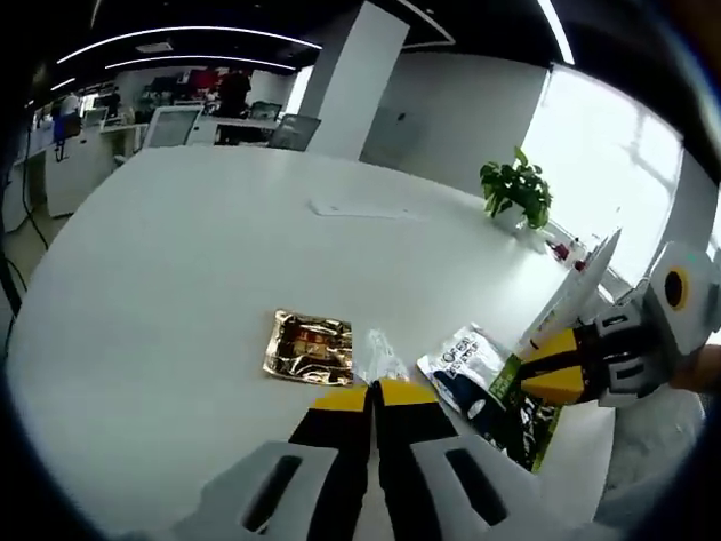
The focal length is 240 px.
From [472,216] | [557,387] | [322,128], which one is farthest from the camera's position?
[322,128]

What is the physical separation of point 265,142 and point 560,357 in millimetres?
2617

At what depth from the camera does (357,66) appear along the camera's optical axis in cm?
206.8

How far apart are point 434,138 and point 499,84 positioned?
1169mm

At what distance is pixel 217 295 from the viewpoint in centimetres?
18.1

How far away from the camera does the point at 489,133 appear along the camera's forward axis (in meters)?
2.086

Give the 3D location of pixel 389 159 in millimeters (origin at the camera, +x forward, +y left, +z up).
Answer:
(3226, -407, 1604)

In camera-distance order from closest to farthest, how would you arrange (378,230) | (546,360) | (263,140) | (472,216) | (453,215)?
(546,360)
(378,230)
(453,215)
(472,216)
(263,140)

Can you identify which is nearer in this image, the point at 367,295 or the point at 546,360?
the point at 546,360

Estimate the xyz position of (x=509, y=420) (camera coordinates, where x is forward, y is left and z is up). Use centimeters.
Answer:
(14.9, -12.7, -13.0)

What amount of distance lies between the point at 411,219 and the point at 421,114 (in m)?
3.030

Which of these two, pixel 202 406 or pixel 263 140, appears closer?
pixel 202 406

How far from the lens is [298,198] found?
417mm

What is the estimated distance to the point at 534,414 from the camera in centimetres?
15.6

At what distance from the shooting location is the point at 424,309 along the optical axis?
0.836 ft

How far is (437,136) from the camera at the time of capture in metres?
2.593

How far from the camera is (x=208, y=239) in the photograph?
0.239 m

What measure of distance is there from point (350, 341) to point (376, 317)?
0.043 meters

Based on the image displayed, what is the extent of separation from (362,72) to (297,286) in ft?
9.931

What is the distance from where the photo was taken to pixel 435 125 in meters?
2.574

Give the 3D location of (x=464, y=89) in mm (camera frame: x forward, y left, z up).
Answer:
(2162, -1271, 2236)

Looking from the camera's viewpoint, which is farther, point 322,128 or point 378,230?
point 322,128

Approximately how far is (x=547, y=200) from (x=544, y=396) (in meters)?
1.064
